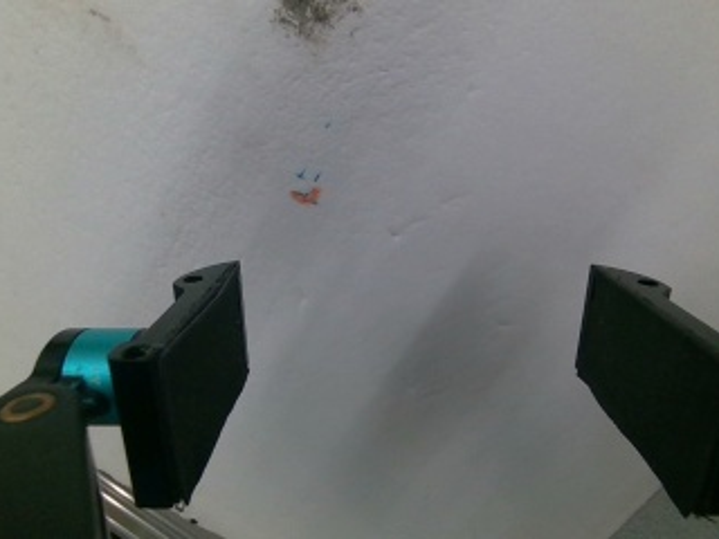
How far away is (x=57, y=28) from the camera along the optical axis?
0.484 ft

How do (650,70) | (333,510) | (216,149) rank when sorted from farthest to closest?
(333,510) > (216,149) > (650,70)

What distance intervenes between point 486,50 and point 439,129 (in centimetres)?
2.4

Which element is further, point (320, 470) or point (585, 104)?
point (320, 470)

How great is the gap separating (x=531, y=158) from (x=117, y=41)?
0.415 feet

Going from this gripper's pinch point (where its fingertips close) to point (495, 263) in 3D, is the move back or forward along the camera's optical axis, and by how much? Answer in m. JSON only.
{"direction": "forward", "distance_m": 0.031}

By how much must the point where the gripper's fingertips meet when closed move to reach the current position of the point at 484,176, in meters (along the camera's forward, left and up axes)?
(0.026, -0.025, 0.034)

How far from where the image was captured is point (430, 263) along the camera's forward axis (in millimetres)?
148

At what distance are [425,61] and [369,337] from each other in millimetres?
84

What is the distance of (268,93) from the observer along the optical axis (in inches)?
5.64

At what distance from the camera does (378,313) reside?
0.154m

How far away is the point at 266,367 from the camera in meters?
0.164

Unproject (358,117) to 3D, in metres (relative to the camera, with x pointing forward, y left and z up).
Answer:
(0.141, 0.000, 0.044)

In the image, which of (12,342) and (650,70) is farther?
(12,342)

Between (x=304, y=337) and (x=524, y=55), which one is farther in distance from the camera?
(x=304, y=337)

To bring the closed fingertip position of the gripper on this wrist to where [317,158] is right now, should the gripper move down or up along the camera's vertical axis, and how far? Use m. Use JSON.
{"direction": "up", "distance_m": 0.041}

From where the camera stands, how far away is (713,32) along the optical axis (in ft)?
0.402

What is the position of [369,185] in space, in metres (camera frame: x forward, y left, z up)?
(0.145, -0.003, 0.025)

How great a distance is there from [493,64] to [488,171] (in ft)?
0.095

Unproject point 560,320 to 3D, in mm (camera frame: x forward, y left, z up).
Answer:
(146, -61, -15)

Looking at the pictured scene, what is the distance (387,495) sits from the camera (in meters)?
0.169

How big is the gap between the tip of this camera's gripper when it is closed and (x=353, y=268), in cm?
4.1

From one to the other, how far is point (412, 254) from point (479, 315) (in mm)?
28

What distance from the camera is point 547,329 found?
14.7 centimetres

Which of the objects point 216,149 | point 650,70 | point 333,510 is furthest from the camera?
point 333,510

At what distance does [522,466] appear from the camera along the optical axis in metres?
0.160

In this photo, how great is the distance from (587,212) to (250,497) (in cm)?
15.0
